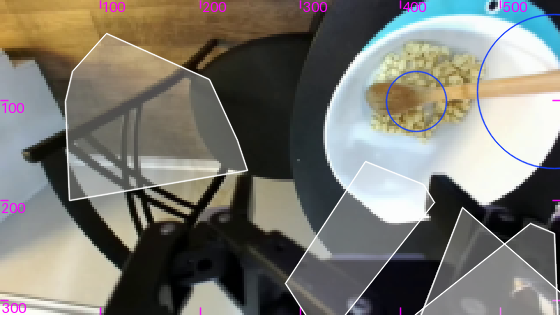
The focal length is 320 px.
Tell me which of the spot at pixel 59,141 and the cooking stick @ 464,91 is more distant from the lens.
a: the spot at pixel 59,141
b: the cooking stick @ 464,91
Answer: a
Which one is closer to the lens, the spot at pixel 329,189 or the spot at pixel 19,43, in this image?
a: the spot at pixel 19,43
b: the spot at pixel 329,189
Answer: b
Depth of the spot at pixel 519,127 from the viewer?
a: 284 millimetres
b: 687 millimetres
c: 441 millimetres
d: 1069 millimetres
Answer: c
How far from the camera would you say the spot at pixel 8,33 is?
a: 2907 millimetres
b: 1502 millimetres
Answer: b
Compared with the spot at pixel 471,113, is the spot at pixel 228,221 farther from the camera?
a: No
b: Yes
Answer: a
